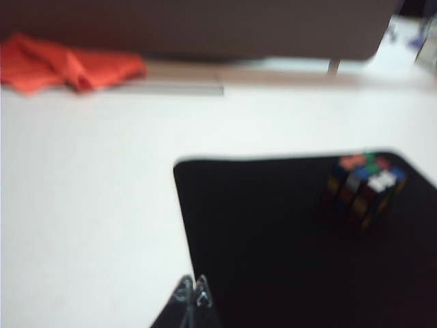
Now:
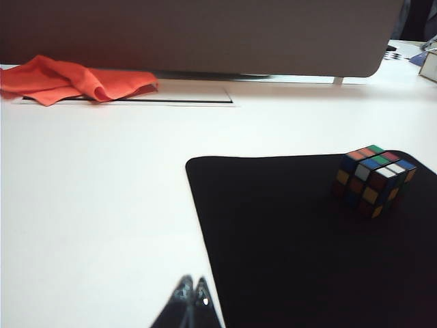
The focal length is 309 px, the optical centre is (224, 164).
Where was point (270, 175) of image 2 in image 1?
[259, 178]
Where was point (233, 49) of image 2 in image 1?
[226, 32]
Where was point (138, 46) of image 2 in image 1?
[125, 26]
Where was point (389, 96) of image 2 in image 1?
[385, 84]
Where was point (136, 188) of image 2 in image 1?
[121, 194]
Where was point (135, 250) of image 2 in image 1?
[118, 267]
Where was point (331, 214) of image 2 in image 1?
[319, 224]
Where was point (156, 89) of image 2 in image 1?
[144, 76]
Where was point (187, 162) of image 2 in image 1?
[175, 164]
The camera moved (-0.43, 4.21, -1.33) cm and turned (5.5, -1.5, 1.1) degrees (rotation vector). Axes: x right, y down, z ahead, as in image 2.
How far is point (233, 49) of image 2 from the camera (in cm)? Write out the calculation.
Same point in image 1: (226, 32)
Lens distortion: small
With the camera's turn undone = (226, 32) rotated by (-5.5, 1.5, -1.1) degrees = (232, 66)
Shift in y = 66 - 49 = 17 px
Pixels from centre = 66 - 164 = -98 px
Depth = (focal length * move down - pixels from centre * move ahead) / shift = (309 * 4.21 - (-98) * (-1.33)) / 17 = (1300.89 - 130.34) / 17 = 1170.55 / 17 = 68.9 cm
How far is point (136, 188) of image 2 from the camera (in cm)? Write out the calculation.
Same point in image 1: (121, 194)
Lens distortion: small
With the camera's turn undone = (121, 194) rotated by (-5.5, 1.5, -1.1) degrees = (129, 226)
Shift in y = 226 - 188 = 38 px
Pixels from centre = 226 - 164 = 62 px
Depth = (focal length * move down - pixels from centre * move ahead) / shift = (309 * 4.21 - 62 * (-1.33)) / 38 = (1300.89 - (-82.46)) / 38 = 1383.35 / 38 = 36.4 cm
